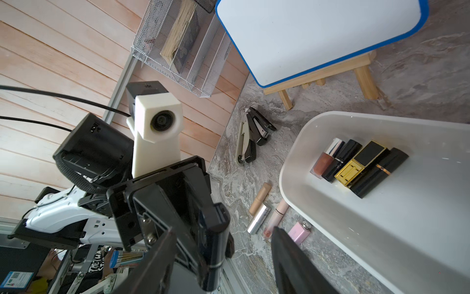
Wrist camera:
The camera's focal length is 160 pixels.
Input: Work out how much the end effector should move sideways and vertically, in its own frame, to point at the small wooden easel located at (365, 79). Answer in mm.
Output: 226 mm to the right / 58 mm up
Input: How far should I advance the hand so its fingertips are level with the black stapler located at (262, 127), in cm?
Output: 39.9 cm
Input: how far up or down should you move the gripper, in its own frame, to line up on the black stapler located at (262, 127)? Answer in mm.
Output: 87 mm down
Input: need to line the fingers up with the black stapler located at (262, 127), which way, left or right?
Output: right
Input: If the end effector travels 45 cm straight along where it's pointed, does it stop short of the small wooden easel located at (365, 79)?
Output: no
